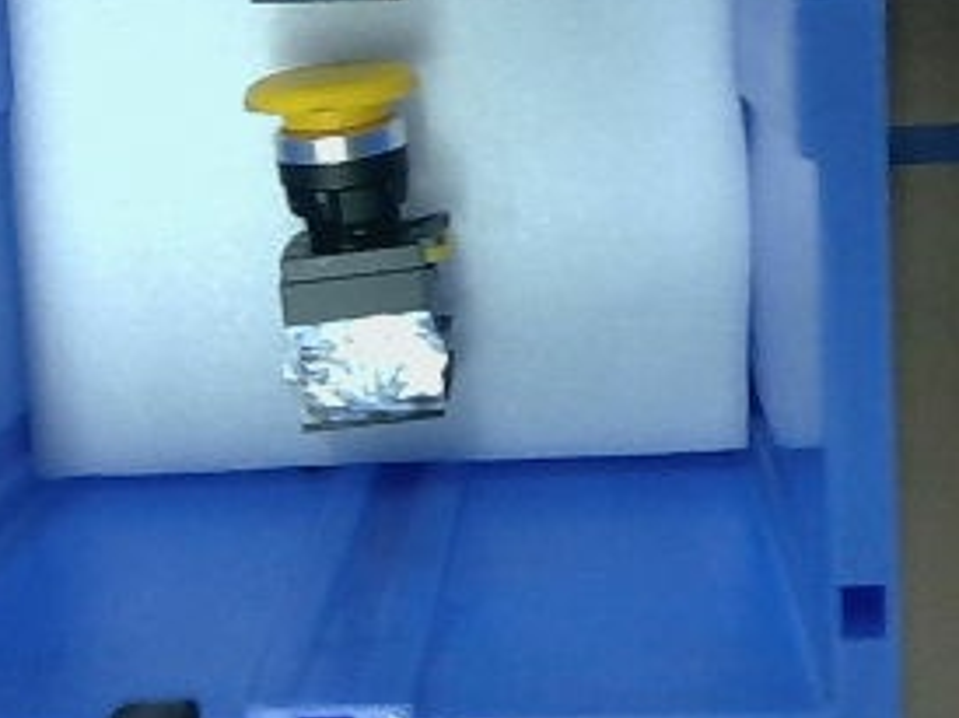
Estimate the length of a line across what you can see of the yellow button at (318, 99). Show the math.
Physical size ~ 3.4 cm
Edge pixels: (246, 103), (403, 95)
Apparent size = sqrt((403 - 246)**2 + (103 - 95)**2) = 157 px
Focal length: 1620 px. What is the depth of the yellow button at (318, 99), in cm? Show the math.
Distance from the camera = focal length * physical size / apparent size = 1620 * 3.4 / 157 = 35.1 cm
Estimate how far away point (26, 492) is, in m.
0.381
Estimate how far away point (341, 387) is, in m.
0.357
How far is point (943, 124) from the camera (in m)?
0.409
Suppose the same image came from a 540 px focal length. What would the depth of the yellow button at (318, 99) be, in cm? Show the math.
Distance from the camera = focal length * physical size / apparent size = 540 * 3.4 / 157 = 11.7 cm
